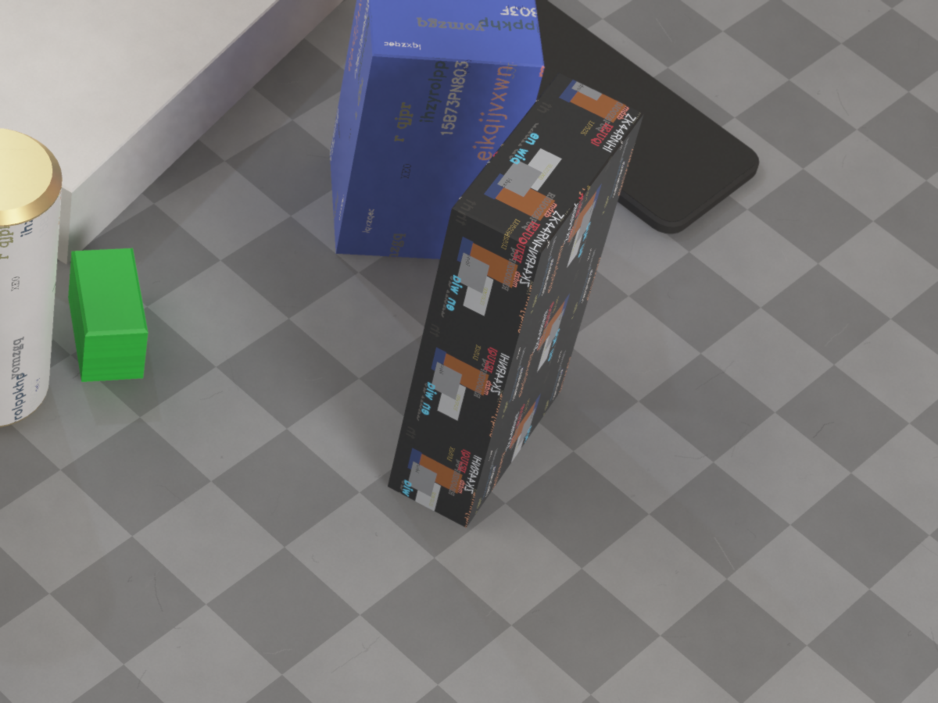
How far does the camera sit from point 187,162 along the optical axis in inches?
48.27

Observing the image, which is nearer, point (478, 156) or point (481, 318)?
point (481, 318)

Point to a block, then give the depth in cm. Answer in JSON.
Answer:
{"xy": [107, 315], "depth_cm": 111.4}

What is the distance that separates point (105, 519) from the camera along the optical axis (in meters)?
1.09

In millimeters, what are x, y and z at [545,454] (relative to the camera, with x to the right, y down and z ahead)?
(33, 45, 1147)

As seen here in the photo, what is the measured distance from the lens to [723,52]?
1.34 m

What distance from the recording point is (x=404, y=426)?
3.571 ft

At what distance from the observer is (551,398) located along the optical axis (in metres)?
1.16

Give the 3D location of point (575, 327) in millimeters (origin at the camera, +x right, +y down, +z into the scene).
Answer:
(46, -10, 1129)

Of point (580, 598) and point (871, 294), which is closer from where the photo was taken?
point (580, 598)

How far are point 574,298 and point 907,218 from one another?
0.26 meters

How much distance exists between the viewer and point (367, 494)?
43.97 inches

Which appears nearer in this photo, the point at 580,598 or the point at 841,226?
the point at 580,598

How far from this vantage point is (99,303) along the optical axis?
1.12 meters

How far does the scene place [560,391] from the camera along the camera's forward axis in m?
1.17

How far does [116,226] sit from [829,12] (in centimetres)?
41.2

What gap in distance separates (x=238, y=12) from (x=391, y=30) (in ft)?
0.43

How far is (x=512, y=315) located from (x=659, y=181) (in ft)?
0.87
